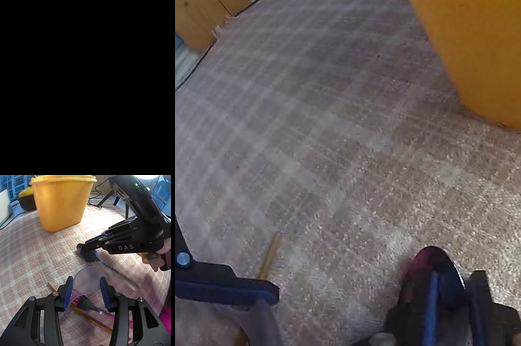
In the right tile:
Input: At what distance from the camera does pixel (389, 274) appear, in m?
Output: 0.141m
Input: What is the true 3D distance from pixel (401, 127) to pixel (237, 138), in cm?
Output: 16.1cm
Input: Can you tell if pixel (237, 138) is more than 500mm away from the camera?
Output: no
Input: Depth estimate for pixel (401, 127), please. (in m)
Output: 0.179m
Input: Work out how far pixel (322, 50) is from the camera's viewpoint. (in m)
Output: 0.272m
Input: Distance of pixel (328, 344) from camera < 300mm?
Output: yes
